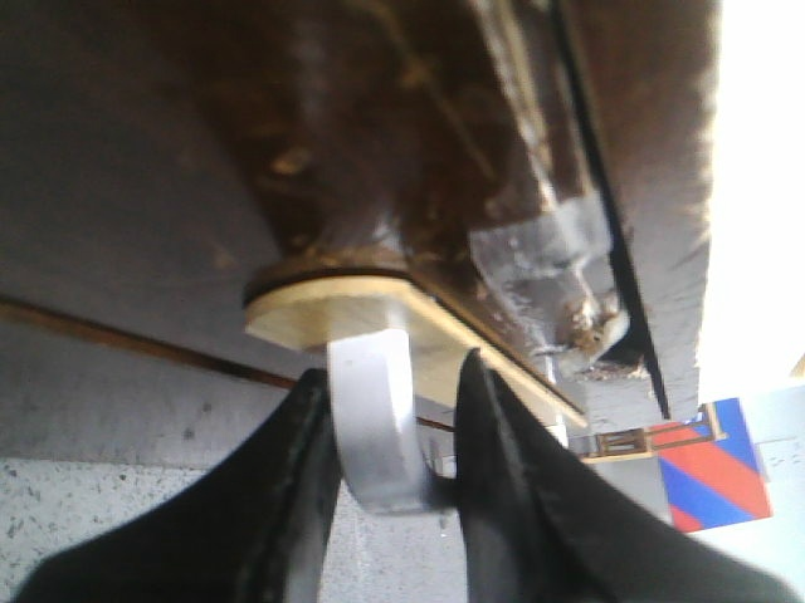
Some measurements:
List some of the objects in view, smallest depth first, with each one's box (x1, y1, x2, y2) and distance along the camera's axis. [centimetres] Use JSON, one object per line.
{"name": "dark brown wooden panel", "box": [562, 0, 718, 418], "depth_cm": 6.2}
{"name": "dark brown wooden panel", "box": [136, 0, 590, 368], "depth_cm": 6.5}
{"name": "dark brown wooden panel", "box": [0, 1, 317, 376], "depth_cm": 7.1}
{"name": "wooden board", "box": [247, 276, 586, 426], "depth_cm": 9.7}

